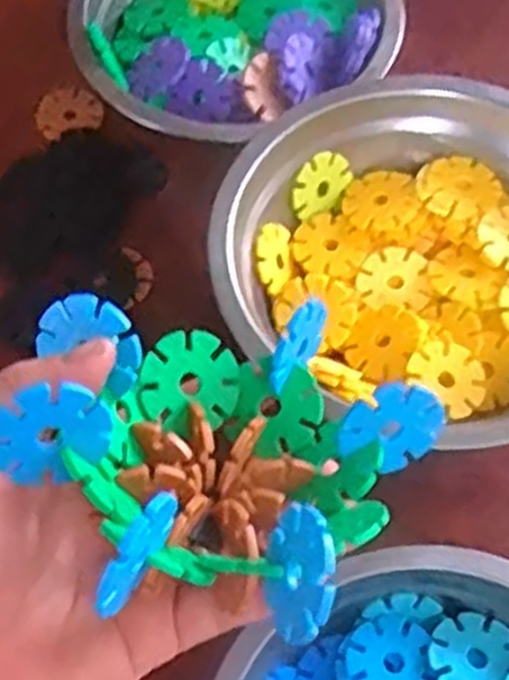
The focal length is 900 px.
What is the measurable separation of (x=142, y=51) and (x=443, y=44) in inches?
5.80

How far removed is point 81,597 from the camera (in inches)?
9.91

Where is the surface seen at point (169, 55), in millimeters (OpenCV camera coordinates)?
(-38, -125, 414)

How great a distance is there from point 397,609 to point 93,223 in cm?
21.9

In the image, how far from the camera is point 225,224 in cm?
36.1

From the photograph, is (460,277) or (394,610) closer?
(394,610)

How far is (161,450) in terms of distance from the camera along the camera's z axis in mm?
261

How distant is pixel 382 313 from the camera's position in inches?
14.63

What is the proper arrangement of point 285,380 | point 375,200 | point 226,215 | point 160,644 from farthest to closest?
point 375,200, point 226,215, point 285,380, point 160,644

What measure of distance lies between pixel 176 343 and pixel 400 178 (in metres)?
0.170

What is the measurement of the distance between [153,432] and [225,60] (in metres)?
0.216

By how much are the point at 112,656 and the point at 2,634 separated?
1.30 inches

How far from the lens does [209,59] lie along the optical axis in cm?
41.1

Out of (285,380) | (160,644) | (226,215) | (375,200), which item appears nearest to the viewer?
(160,644)

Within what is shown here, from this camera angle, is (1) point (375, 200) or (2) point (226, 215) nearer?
(2) point (226, 215)

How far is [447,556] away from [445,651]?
33mm

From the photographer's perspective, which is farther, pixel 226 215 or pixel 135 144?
pixel 135 144

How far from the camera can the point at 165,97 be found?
408mm

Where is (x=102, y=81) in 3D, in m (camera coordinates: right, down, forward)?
(-0.066, -0.111, 0.400)

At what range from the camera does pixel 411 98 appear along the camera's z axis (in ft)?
1.267

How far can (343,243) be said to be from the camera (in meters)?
0.396

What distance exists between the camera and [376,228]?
15.60 inches

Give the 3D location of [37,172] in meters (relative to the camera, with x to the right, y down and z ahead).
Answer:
(-0.101, -0.077, 0.424)
